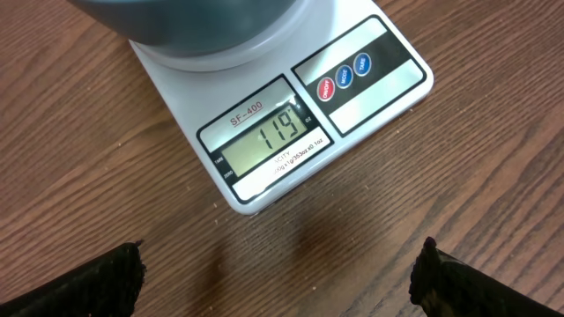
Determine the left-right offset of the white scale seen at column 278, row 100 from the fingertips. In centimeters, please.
Approximately 0.2 cm to the left.
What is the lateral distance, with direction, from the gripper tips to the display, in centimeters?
Looks like 0.3 cm to the left.
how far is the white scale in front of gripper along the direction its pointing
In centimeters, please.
The white scale is 10.8 cm ahead.
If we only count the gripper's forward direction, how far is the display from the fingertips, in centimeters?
Approximately 9.6 cm.
